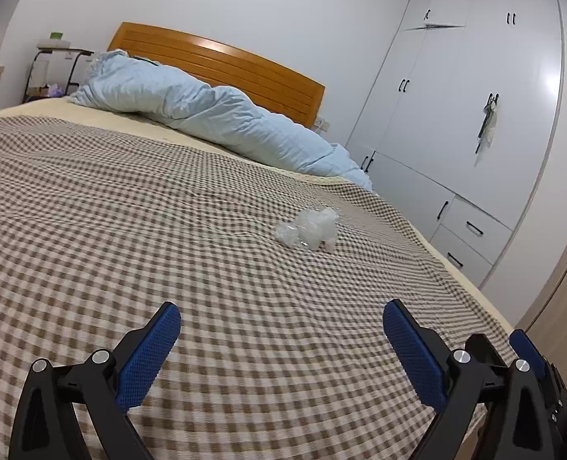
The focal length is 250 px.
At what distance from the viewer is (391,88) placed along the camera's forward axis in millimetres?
1787

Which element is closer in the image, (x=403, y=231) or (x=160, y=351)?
(x=160, y=351)

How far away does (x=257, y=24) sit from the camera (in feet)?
4.901

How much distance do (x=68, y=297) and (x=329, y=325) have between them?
0.815 ft

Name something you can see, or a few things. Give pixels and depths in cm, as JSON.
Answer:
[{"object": "brown checked bedspread", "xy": [119, 245], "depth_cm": 21.8}, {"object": "rumpled light blue duvet", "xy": [210, 121], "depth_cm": 82.0}]

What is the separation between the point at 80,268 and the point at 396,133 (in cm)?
200.0

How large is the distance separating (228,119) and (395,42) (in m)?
2.130

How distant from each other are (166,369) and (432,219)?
1.542m

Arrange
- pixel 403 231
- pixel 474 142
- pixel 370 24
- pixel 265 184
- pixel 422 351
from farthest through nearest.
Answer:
1. pixel 370 24
2. pixel 474 142
3. pixel 403 231
4. pixel 265 184
5. pixel 422 351

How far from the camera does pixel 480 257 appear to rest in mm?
1007

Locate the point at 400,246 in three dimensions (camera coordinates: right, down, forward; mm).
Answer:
(322, 44, 645)

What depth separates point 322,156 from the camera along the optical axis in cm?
95.1

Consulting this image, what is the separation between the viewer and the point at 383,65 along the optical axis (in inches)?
74.41

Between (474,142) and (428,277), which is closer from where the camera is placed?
(428,277)

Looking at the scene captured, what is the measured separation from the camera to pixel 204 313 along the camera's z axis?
195 mm

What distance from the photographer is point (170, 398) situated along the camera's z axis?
117mm

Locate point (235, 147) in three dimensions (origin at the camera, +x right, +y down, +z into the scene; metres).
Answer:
(-0.171, -0.293, 0.855)

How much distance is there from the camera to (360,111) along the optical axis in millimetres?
2118
